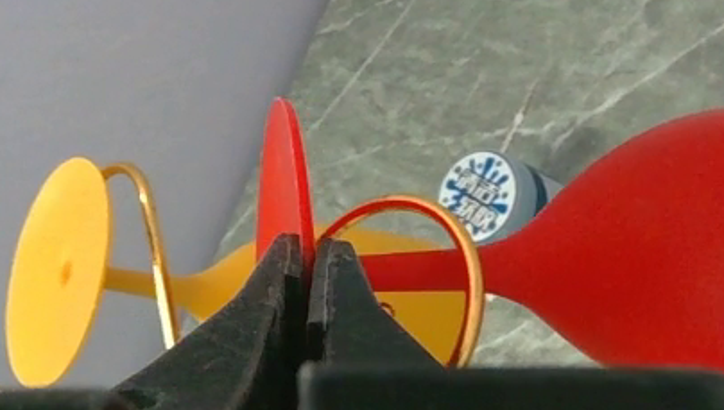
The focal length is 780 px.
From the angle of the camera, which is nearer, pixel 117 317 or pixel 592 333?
pixel 592 333

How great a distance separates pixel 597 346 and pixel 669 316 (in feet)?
0.06

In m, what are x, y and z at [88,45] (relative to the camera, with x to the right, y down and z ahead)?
(-0.239, -0.139, 0.666)

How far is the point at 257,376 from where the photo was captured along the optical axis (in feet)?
0.27

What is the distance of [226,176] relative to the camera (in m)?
0.80

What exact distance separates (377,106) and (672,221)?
0.52 meters

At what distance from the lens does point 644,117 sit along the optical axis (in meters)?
0.50

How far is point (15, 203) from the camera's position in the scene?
26.59 inches

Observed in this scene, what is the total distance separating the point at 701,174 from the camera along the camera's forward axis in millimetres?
174

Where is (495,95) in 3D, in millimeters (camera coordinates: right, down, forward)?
(101, -84, 589)

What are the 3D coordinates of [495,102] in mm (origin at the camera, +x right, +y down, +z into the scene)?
(101, -78, 587)

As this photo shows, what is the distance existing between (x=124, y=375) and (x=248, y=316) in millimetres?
754

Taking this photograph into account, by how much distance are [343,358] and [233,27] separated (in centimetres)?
69.5

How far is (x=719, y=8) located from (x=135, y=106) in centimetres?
49.2

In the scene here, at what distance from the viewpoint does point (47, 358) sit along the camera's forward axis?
0.24 m

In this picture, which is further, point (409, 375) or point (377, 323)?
point (377, 323)

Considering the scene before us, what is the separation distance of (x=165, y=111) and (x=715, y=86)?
0.48 meters

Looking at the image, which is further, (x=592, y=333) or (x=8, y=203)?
(x=8, y=203)

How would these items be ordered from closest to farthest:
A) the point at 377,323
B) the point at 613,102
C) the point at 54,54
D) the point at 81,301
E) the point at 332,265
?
the point at 377,323, the point at 332,265, the point at 81,301, the point at 613,102, the point at 54,54

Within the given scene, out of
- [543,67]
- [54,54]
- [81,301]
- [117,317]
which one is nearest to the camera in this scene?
[81,301]

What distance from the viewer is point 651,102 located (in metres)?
0.50

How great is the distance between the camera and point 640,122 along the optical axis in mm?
500

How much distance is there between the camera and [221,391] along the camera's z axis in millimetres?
78
